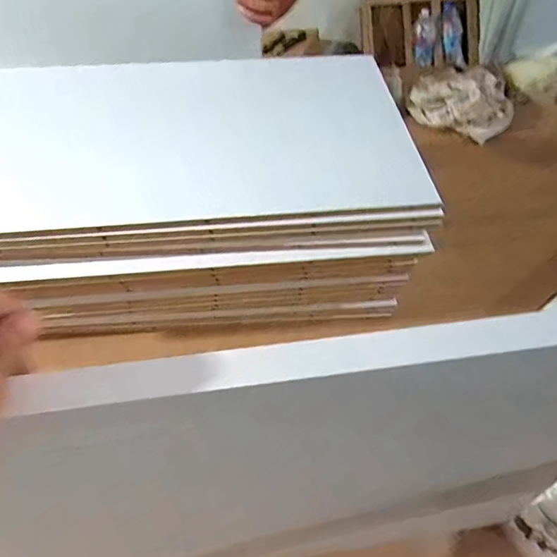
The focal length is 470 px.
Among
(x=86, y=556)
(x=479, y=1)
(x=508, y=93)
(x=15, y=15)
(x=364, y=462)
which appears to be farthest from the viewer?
(x=479, y=1)

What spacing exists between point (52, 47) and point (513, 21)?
2.003m

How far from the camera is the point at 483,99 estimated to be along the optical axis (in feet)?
3.440

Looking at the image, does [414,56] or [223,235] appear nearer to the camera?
[223,235]

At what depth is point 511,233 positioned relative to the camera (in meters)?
0.925

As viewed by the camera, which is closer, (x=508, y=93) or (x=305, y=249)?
(x=305, y=249)

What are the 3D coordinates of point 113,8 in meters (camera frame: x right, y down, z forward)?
(-0.330, -0.540, 0.932)

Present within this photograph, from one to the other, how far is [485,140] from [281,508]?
36.93 inches

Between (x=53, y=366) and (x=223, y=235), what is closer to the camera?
(x=223, y=235)

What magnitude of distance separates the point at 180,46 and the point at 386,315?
26.90 inches

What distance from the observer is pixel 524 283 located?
38.69 inches

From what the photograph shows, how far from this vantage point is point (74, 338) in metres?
0.727

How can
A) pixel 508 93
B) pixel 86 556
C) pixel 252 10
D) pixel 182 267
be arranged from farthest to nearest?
pixel 508 93 → pixel 252 10 → pixel 182 267 → pixel 86 556

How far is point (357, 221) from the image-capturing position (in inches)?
23.15

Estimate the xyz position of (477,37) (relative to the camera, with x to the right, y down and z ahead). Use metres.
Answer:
(0.957, -1.157, 2.242)

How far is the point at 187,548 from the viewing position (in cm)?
50.5

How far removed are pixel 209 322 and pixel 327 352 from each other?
0.506 m

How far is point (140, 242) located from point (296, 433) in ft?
0.976

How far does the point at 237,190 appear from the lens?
0.852 metres

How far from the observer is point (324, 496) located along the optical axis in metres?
0.480

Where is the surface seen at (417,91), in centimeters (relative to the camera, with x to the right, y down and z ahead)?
(32.1, -43.2, 107.7)

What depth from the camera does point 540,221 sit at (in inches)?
36.04

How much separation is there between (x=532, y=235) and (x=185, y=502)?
30.93 inches
